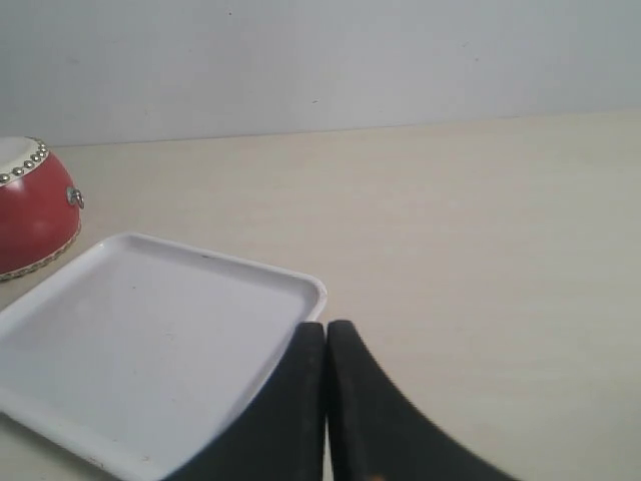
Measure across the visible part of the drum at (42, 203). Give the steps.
True size ≈ 12.0 cm
Edges: (42, 142), (42, 266)
Size in the image = 266 - 142 = 124 px
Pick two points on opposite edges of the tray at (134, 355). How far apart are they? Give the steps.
True size ≈ 20.3 cm
Edges: (57, 443), (208, 251)
Size in the image = √((208 - 57)² + (443 - 251)²) = 244 px
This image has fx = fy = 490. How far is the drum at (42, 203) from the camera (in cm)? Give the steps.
Depth = focal length · true size / size in the image = 490 · 12.0 / 124 = 47.4 cm
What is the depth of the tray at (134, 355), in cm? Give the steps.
Depth = focal length · true size / size in the image = 490 · 20.3 / 244 = 40.8 cm
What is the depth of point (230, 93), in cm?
68.0
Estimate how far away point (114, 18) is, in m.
0.641
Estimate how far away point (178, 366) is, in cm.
36.0
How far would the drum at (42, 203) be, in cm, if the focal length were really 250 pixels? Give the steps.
Depth = focal length · true size / size in the image = 250 · 12.0 / 124 = 24.2 cm
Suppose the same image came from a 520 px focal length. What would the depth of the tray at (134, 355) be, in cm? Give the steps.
Depth = focal length · true size / size in the image = 520 · 20.3 / 244 = 43.3 cm
